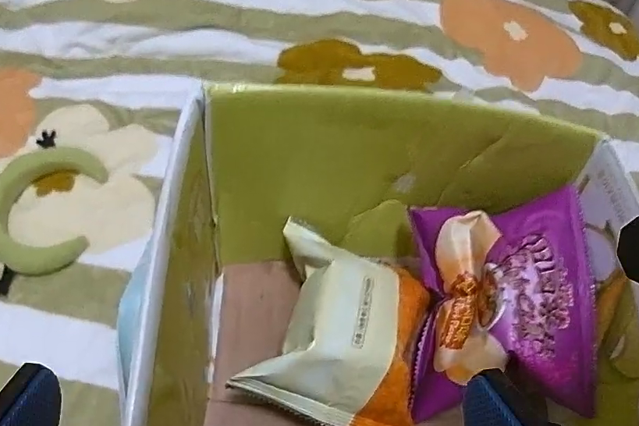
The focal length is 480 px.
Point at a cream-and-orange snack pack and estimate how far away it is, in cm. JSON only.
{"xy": [343, 335], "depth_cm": 21.7}
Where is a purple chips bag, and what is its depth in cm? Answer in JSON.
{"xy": [530, 303], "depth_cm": 20.7}
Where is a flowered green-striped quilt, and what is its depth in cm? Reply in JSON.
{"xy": [187, 15], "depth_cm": 70.7}
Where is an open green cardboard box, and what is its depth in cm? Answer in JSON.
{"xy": [179, 303], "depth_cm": 19.5}
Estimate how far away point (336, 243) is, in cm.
30.0
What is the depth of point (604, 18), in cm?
83.1
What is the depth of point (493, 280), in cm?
22.0
